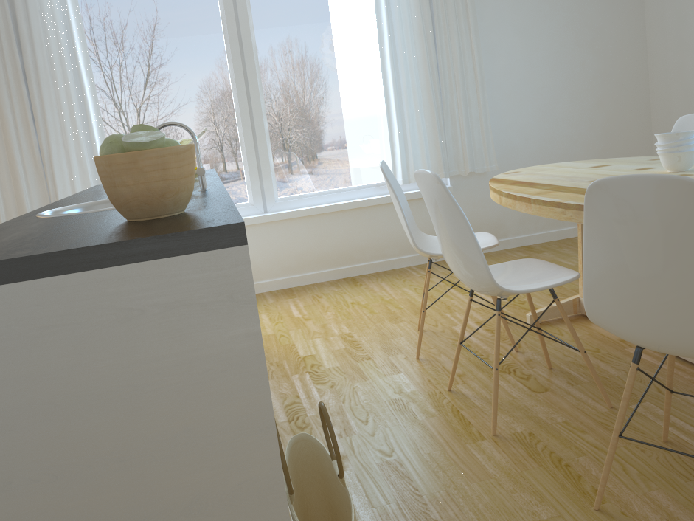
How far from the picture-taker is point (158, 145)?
4.19ft

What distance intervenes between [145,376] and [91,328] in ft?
0.40

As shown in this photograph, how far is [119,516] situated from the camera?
3.75ft

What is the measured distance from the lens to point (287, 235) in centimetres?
459

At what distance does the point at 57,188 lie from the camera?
4.08 m

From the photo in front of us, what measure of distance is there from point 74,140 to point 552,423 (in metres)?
3.31

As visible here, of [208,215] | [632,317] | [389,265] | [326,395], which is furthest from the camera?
[389,265]

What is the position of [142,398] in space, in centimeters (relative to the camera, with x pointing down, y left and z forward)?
(23, 35, 112)

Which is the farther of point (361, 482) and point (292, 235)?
point (292, 235)

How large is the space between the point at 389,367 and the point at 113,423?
1.94 metres

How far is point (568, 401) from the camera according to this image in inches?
95.1

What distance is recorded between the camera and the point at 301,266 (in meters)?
4.65

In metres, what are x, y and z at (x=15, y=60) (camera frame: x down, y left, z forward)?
(-1.24, 2.06, 3.95)

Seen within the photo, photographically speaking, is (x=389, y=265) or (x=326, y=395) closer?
(x=326, y=395)

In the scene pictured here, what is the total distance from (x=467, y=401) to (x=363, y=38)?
2.96 metres

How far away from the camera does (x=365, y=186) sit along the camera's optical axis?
4.74 m

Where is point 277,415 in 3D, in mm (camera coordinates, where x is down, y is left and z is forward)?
(607, 274, 2611)

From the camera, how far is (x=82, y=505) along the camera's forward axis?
1.13m

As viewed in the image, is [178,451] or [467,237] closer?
[178,451]

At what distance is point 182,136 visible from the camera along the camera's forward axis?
4.41m

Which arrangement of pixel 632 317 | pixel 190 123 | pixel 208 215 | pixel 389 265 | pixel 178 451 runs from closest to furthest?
pixel 178 451, pixel 208 215, pixel 632 317, pixel 190 123, pixel 389 265

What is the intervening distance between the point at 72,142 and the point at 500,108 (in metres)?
2.98

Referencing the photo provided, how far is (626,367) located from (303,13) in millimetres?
3131
